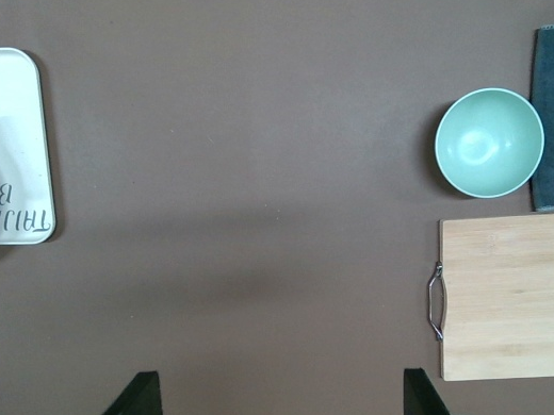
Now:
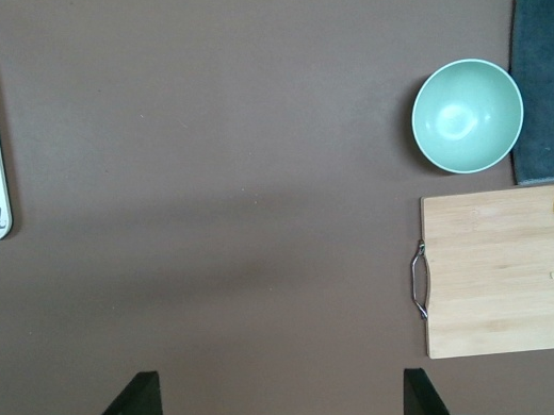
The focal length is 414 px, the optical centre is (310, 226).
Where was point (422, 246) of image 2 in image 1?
[440, 267]
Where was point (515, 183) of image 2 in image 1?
[533, 209]
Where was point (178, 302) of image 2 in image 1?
[196, 314]
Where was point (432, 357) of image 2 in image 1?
[445, 379]
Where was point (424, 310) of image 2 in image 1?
[439, 331]
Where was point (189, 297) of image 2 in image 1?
[207, 309]
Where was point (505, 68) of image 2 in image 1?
[526, 98]
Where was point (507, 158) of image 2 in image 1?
[526, 184]
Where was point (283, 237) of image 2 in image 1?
[303, 254]
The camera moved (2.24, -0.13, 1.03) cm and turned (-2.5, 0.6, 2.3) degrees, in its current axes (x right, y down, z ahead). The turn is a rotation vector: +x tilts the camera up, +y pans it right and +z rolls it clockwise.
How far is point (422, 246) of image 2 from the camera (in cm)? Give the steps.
In image 1: (440, 267)
Lens distortion: small
Corrected for the turn = (440, 267) rotated by (2.5, -0.6, -2.3) degrees = (436, 244)
Parallax in x = 436 - 422 = 14 px
Pixels from centre = 436 - 310 = 126 px
Depth = (focal length × move right - pixels from centre × move ahead) / parallax = (414 × 2.24 - 126 × 1.03) / 14 = (927.36 - 129.78) / 14 = 797.58 / 14 = 57.0 cm
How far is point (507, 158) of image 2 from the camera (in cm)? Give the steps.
In image 1: (526, 184)
Lens distortion: small
Corrected for the turn = (526, 184) rotated by (2.5, -0.6, -2.3) degrees = (520, 157)
Parallax in x = 520 - 507 = 13 px
Pixels from centre = 520 - 310 = 210 px
Depth = (focal length × move right - pixels from centre × move ahead) / parallax = (414 × 2.24 - 210 × 1.03) / 13 = (927.36 - 216.3) / 13 = 711.06 / 13 = 54.7 cm
